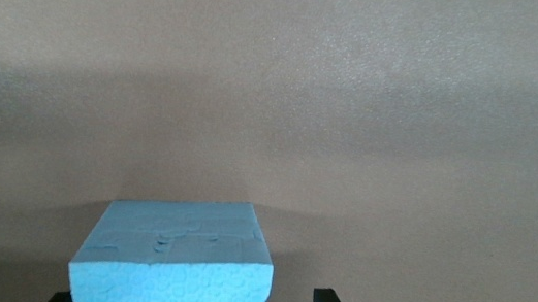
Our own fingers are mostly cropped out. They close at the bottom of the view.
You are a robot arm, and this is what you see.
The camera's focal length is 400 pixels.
Query: what sideways move puts the gripper in line with the pebbly light blue cube?
Result: About 0.004 meters left.
